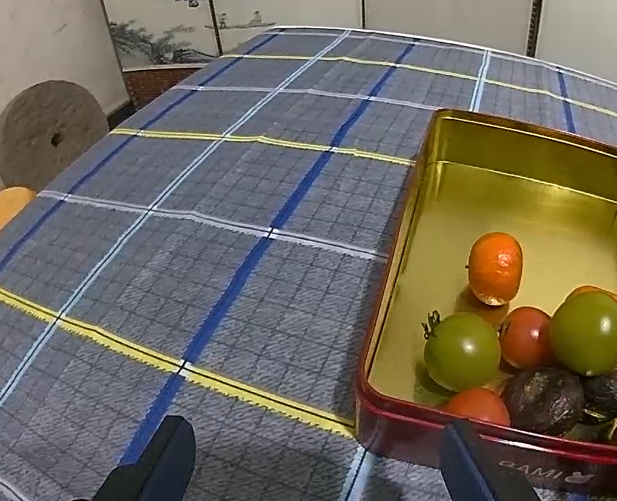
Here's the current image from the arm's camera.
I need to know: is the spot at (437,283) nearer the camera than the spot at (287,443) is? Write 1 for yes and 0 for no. 0
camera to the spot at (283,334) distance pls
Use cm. 23.0
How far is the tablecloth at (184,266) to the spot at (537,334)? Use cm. 20.9
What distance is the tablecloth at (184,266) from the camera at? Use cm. 27.5
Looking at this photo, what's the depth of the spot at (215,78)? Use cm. 51.1
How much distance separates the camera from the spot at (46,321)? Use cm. 25.2
